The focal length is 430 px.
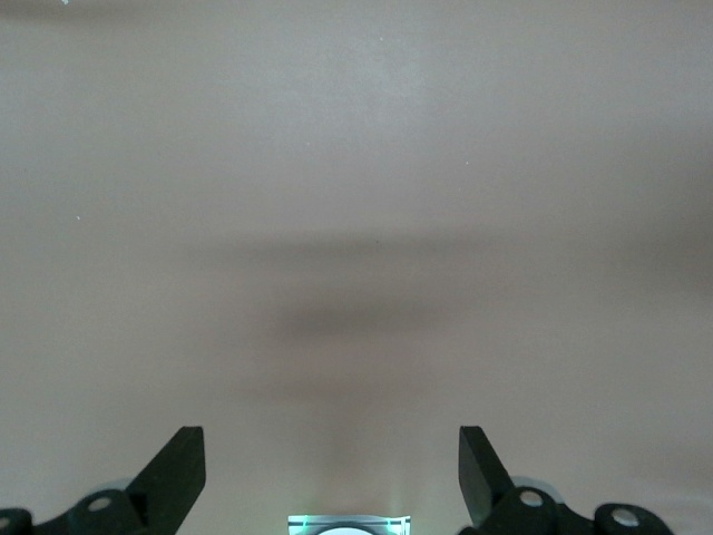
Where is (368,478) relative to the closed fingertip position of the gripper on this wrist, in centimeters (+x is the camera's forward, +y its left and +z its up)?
(50.7, -2.3, -26.0)

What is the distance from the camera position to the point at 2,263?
56.2 cm

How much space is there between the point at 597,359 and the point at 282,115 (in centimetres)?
53.8

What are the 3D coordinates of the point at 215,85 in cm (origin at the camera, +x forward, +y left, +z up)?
(49.8, 16.8, 21.7)

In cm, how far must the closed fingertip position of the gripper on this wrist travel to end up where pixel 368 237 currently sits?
40.5

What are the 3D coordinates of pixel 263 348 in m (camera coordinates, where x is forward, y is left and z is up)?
(0.601, 0.134, -0.106)

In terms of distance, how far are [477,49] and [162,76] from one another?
36.3cm

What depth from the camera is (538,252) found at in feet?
1.841

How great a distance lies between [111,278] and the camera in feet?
1.865

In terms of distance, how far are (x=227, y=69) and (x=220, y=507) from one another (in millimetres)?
645

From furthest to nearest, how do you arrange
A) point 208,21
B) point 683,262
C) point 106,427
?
1. point 106,427
2. point 683,262
3. point 208,21

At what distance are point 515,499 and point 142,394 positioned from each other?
2.098 ft

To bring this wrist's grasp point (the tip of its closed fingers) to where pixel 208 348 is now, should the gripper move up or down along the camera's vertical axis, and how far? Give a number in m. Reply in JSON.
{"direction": "down", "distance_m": 0.044}

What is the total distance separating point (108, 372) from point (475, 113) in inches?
23.80

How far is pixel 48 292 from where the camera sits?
0.574 meters

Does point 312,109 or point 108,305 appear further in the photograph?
point 108,305

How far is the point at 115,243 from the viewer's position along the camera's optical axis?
55.4 centimetres

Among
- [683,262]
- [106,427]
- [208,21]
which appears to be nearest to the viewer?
[208,21]

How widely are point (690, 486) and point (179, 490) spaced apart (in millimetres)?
840

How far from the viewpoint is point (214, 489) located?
67.5 cm

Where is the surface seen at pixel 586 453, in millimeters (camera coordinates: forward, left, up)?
(657, -348, -277)

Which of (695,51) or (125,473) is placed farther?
(125,473)

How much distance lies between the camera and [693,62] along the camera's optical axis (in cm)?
49.3

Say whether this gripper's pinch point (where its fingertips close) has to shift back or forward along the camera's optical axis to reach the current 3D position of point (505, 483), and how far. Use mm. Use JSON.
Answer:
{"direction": "back", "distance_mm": 49}

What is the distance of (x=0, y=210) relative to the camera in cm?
54.1

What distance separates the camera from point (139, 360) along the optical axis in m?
0.606
